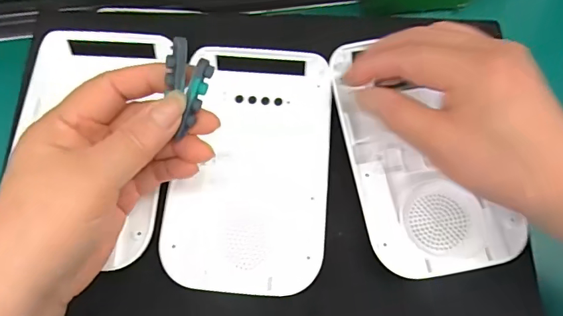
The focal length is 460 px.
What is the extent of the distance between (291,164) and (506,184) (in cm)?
12.7

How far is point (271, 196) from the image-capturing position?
28.7 centimetres

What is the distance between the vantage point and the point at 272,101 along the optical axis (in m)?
0.316

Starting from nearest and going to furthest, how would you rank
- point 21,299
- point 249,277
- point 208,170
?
point 21,299 < point 249,277 < point 208,170

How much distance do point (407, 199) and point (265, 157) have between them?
3.73 inches

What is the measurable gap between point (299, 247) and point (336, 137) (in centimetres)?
7.4

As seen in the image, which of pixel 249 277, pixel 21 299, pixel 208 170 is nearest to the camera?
pixel 21 299

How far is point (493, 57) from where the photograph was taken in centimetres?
21.5

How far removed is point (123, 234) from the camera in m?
0.272

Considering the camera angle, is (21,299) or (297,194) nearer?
(21,299)

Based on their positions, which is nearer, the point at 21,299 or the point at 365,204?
the point at 21,299

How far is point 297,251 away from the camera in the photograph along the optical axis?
0.892 feet

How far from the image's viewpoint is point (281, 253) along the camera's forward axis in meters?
0.273

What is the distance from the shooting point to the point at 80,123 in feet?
0.716

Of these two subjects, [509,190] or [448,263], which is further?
[448,263]

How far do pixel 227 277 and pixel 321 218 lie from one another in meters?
0.066

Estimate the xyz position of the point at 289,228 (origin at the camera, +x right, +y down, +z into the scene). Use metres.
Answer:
(0.005, 0.043, 0.278)

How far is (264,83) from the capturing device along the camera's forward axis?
31.9 cm

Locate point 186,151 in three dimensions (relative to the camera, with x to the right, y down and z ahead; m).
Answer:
(-0.050, -0.003, 0.240)

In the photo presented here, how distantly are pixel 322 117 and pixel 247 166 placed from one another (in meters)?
0.059

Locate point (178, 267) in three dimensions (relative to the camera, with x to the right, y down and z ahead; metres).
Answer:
(-0.060, 0.064, 0.266)

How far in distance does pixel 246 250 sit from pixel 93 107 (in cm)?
12.0

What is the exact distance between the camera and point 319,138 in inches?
11.59
